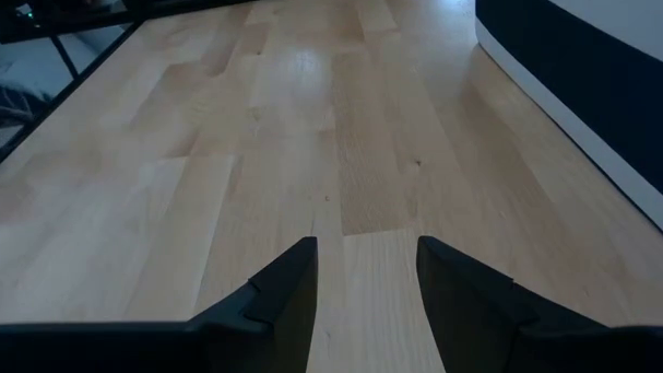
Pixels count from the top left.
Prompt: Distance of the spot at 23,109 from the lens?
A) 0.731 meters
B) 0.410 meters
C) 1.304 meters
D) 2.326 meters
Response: B) 0.410 meters

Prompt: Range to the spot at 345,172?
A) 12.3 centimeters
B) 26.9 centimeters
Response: B) 26.9 centimeters

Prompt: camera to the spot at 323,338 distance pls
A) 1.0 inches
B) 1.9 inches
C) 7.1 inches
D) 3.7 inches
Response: C) 7.1 inches

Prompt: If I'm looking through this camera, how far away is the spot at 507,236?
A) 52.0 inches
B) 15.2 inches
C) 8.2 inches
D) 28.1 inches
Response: C) 8.2 inches

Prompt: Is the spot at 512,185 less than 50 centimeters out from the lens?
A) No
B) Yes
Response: B) Yes

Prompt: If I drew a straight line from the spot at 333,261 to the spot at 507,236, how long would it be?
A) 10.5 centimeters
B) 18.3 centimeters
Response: A) 10.5 centimeters

